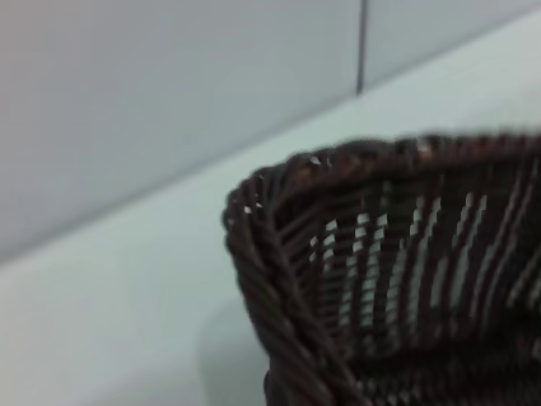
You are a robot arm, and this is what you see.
Can you estimate how far the wall at (x=77, y=83) is from the spot at pixel (x=129, y=69)? In millimetres, please.
32
Is it the case that the spot at pixel (x=125, y=292) is closer to the camera than the spot at pixel (x=490, y=83)? Reply YES or NO.
YES
What's the distance from my viewpoint to the spot at pixel (x=129, y=69)? In millimetres, please.
453
From this vantage point, how far off is the spot at pixel (x=513, y=112)? In millimetres, please.
537
Straight-line distance, the spot at pixel (x=490, y=83) to the spot at pixel (x=434, y=294)? In millimetres, please.
190
I want the one farther from the camera, the wall at (x=77, y=83) or the spot at pixel (x=453, y=74).
spot at pixel (x=453, y=74)
How far off is the spot at pixel (x=51, y=279) from whoever took this picture? In millimetres, please.
479
How far off is the spot at pixel (x=434, y=294) from whoever took this picture? In millimetres, please.
448
